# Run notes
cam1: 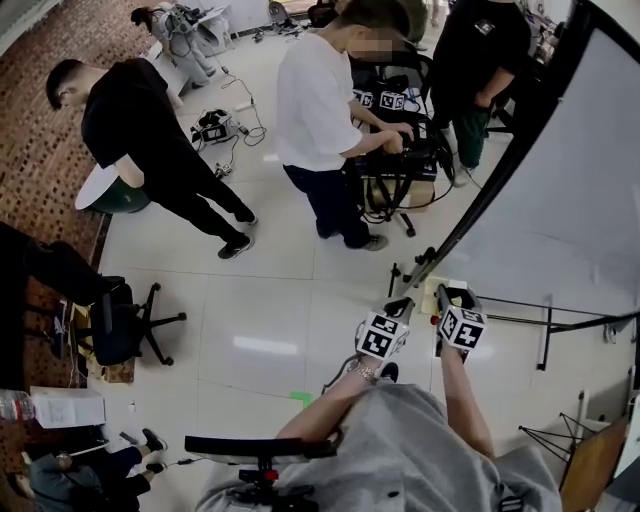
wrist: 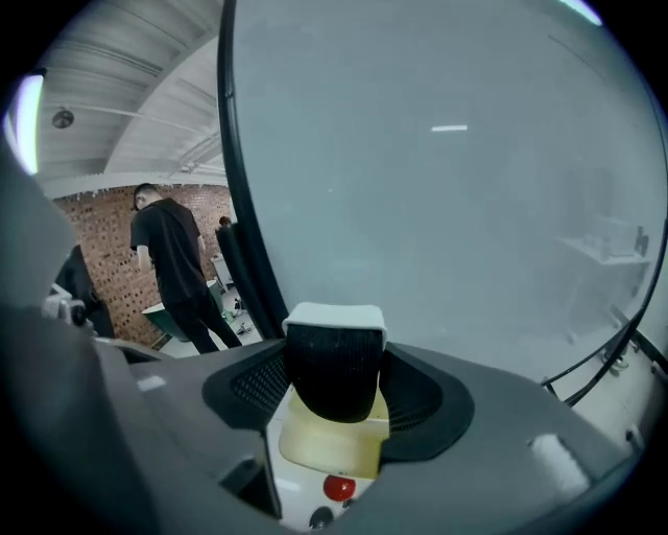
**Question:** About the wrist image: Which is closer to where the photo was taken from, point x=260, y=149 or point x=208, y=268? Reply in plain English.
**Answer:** In the comparison between point x=260, y=149 and point x=208, y=268, the closer to the camera is point x=260, y=149.

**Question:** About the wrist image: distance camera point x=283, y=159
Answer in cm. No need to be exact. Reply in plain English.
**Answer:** From where the picture was taken, point x=283, y=159 is about 9 cm away.

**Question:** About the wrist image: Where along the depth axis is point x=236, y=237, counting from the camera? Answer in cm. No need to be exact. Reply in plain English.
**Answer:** The camera sees point x=236, y=237 at a depth of 12 cm.

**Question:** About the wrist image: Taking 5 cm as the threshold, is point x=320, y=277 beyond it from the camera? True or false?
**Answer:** True.

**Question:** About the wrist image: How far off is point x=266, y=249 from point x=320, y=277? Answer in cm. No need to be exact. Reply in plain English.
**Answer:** The straight-line distance between point x=320, y=277 and point x=266, y=249 is 5 cm.

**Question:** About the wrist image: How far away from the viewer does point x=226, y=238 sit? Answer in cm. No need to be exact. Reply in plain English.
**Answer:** Point x=226, y=238 has a depth from the camera of 12 cm.

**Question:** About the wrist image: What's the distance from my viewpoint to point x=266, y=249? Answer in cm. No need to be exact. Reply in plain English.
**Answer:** Point x=266, y=249 lies at roughly 12 cm from the camera.

